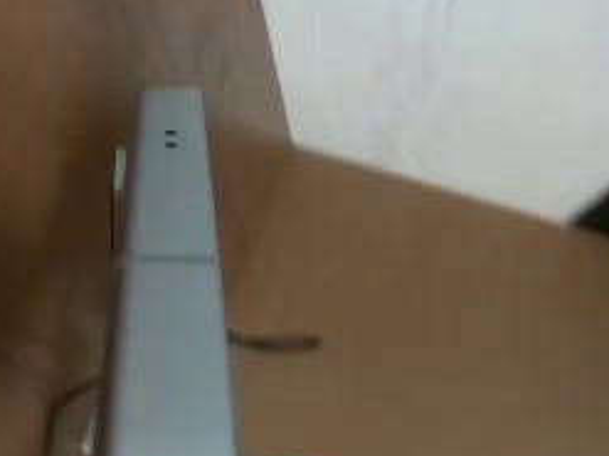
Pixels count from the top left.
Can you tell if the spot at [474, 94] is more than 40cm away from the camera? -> Yes.
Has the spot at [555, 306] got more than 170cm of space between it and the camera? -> No.
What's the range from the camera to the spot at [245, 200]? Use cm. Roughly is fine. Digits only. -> 96
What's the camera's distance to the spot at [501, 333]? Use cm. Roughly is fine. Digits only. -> 107
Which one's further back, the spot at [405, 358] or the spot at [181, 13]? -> spot at [405, 358]
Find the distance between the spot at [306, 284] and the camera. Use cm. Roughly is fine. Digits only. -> 111
